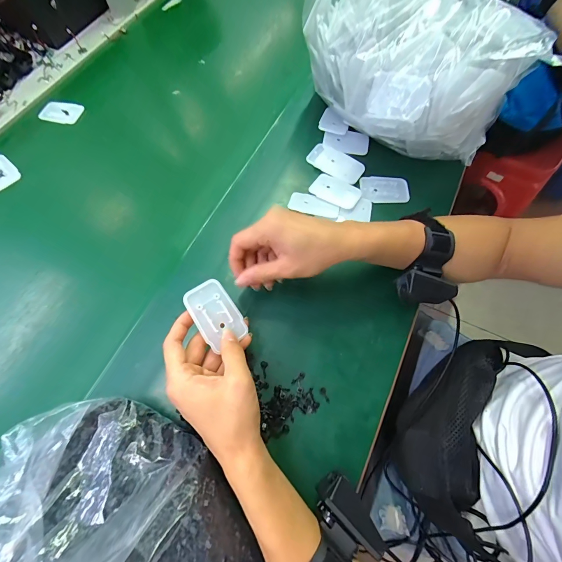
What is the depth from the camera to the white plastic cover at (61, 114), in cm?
48.9
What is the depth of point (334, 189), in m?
0.413
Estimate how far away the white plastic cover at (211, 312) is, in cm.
29.4
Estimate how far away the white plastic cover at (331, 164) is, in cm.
43.1
